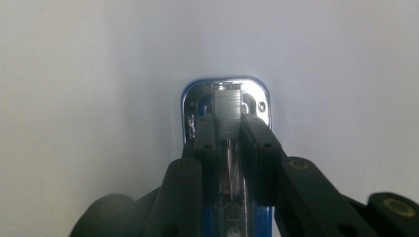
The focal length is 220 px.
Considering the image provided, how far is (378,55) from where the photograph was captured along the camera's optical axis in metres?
0.141

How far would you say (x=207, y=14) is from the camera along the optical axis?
5.72 inches

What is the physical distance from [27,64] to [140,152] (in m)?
0.103

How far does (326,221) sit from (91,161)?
0.494 feet

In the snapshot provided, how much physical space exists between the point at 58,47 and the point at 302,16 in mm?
170

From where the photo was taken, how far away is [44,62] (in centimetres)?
15.1

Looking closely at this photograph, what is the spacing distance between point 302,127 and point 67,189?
0.170 metres

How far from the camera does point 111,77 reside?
0.149 metres

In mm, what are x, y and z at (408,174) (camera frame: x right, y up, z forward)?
(133, -37, 142)

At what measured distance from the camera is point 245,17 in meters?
0.144

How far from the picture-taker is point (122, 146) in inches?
5.89

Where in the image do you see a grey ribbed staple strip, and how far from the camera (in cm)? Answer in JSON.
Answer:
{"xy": [227, 111], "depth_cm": 9.6}

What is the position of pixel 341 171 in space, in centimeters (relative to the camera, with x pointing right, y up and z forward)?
(8.9, -3.6, 14.4)

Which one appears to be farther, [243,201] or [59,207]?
[59,207]

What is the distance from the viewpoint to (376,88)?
0.465ft

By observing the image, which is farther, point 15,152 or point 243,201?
point 15,152

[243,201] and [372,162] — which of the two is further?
[372,162]

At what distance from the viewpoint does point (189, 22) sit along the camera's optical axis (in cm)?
14.6
